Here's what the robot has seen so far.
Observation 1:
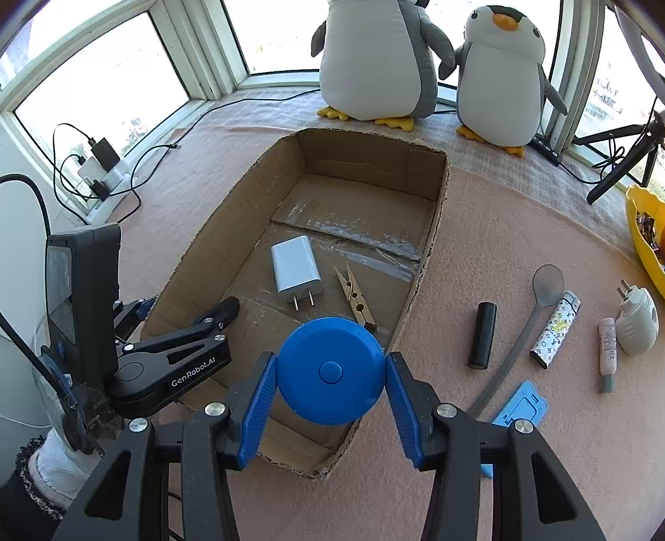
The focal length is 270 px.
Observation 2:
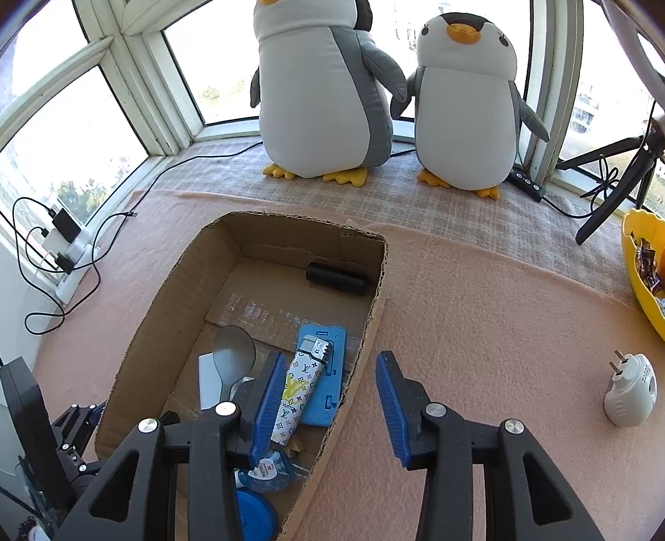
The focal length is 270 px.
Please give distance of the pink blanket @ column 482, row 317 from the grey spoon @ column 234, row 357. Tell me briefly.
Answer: Looks like 0.199 m.
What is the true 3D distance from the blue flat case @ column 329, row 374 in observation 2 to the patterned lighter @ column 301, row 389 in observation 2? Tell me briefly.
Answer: 0.025 m or so.
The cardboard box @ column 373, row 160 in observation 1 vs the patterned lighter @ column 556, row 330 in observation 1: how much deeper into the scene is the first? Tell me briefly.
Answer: About 0.086 m.
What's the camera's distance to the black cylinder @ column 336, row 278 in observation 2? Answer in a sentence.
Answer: The depth is 0.224 m.
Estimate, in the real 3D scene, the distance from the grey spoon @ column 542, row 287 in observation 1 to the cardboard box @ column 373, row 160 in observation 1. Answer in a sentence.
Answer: My estimate is 0.205 m.
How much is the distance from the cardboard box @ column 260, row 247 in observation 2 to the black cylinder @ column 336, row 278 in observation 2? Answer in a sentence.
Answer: My estimate is 0.087 m.
